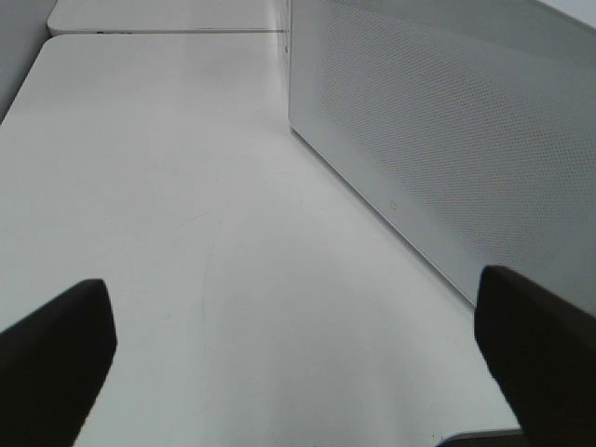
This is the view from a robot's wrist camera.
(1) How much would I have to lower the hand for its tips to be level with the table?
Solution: 24.9 centimeters
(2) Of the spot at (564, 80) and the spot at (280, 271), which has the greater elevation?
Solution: the spot at (564, 80)
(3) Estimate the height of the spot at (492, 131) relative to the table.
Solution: 16.6 centimeters
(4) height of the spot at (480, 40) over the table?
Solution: 21.5 centimeters
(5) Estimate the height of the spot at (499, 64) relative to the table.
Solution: 20.9 centimeters
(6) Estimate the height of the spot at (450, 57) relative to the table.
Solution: 19.6 centimeters
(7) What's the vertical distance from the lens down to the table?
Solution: 36.1 centimeters
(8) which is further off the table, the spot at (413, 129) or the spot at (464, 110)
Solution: the spot at (464, 110)
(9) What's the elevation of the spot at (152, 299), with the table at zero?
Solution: 0.0 centimeters
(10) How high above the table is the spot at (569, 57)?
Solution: 23.2 centimeters
